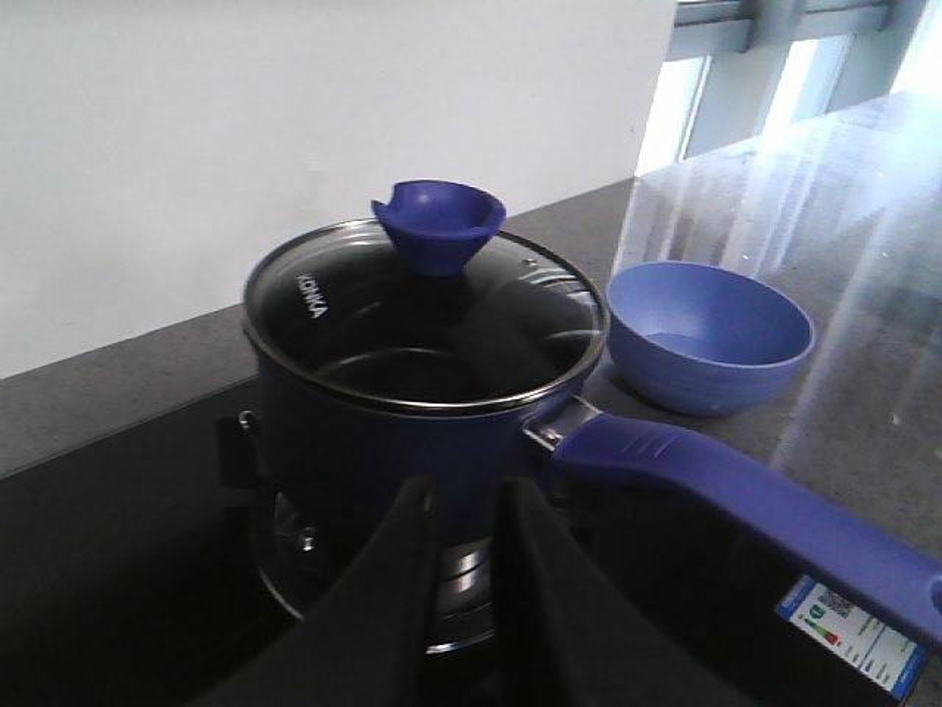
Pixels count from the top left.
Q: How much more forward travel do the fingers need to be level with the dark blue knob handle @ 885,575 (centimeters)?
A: It's 7.3 centimetres.
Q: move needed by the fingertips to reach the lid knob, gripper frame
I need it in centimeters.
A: Roughly 1.2 centimetres left, 0.1 centimetres up and 22.2 centimetres forward.
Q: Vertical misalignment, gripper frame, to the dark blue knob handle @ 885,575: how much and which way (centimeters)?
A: About 7.0 centimetres down.
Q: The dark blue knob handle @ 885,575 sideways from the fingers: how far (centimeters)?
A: Roughly 12.0 centimetres right.
